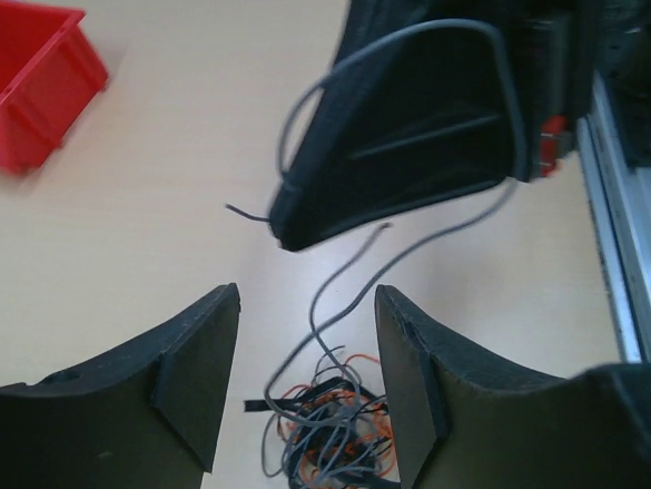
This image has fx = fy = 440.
Input: Give the depth of the point at [148, 67] relative to the camera. Use inches. No need to be exact.
Output: 20 in
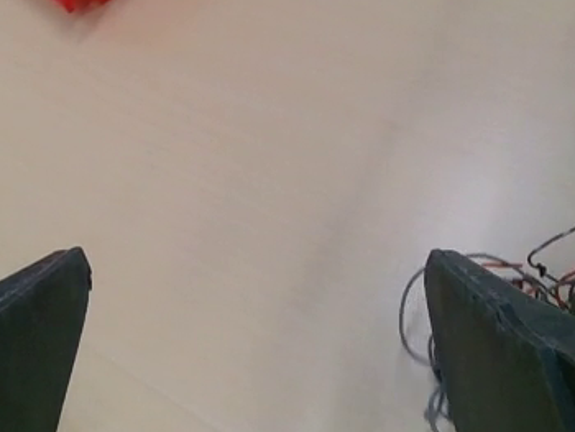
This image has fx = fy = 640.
Input: Give the depth of the point at [230, 391] relative to the camera. Use inches. No need to be exact.
Output: 14 in
